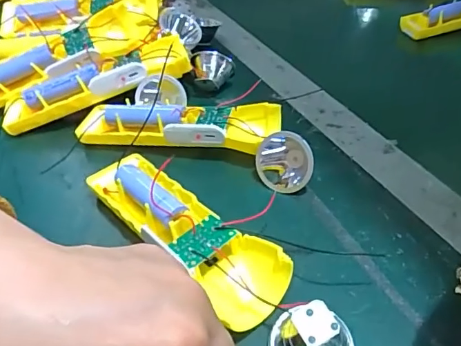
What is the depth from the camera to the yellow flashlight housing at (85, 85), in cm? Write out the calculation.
Edges: (2, 117), (186, 51)
Physical size parallel to the image plane ≈ 17.4 cm
Size in pixels = √((186 - 2)² + (117 - 51)²) = 195 px
Focal length ≈ 450 px
Distance = focal length × physical size / size in pixels = 450 × 17.4 / 195 = 40.2 cm
